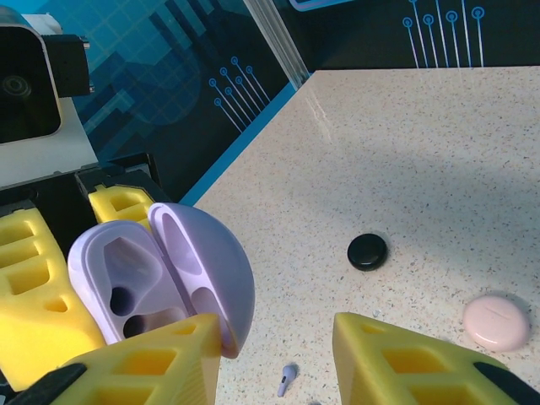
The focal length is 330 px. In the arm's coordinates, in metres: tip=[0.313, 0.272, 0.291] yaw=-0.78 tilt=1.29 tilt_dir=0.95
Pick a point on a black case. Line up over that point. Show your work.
Black case: at (368, 251)
Going straight down, the gripper lands: below the image
Gap right in the image ≈ -0.013 m
Gap up in the image ≈ 0.202 m
Image right, in the arm's axes = (cos(yaw), sin(yaw)) = (cos(-0.78), sin(-0.78)) = (0.711, -0.703)
Image up, in the arm's axes = (-sin(yaw), cos(yaw)) = (0.703, 0.711)
Move = gap right × image right + gap up × image up = -0.013 × (0.711, -0.703) + 0.202 × (0.703, 0.711) = (0.133, 0.153) m
Target = tip + move = (0.313, 0.272) + (0.133, 0.153) = (0.446, 0.425) m
Distance to move = √(0.133² + 0.153²) = 0.203 m
Already lined up (within 0.02 m)? 0.203 ≥ 0.02, so no
